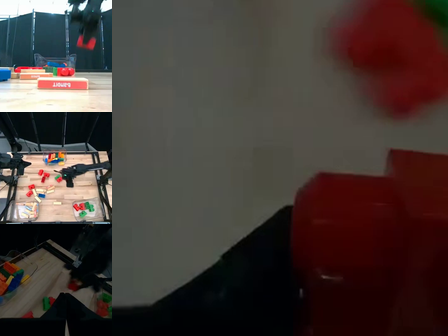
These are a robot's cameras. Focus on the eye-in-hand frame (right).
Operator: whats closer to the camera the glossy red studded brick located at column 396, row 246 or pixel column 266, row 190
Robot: The glossy red studded brick located at column 396, row 246.
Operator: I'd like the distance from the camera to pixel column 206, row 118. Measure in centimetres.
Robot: 22.5 cm.
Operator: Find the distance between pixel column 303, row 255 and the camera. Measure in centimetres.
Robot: 7.5 cm.
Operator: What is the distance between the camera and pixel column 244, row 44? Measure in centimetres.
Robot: 21.9 cm.
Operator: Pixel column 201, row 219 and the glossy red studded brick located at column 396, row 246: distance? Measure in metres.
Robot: 0.173 m.
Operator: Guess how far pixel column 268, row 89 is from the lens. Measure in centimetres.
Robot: 22.0 cm.
